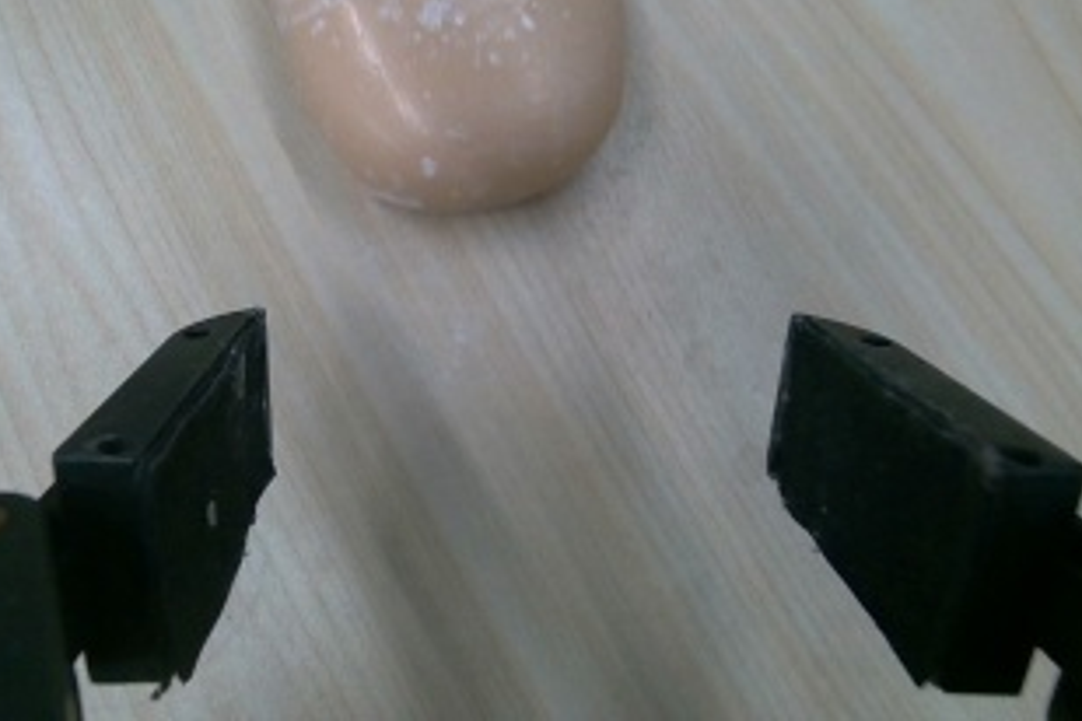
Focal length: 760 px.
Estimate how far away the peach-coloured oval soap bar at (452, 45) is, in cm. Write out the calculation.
Actual size ≈ 5.3 cm
Edges: (285, 45), (621, 45)
Size in the image = 621 − 285 = 336 px
Distance from the camera = focal length × actual size ÷ size in the image = 760 × 5.3 ÷ 336 = 12.0 cm
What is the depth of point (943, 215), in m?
0.139
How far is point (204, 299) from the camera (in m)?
0.135
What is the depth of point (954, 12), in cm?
14.5
